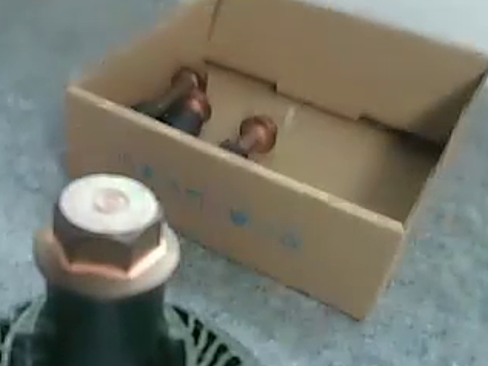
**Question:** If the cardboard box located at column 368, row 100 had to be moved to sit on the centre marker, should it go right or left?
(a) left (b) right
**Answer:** (a) left

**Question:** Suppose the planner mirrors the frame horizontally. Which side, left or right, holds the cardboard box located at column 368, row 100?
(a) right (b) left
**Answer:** (b) left

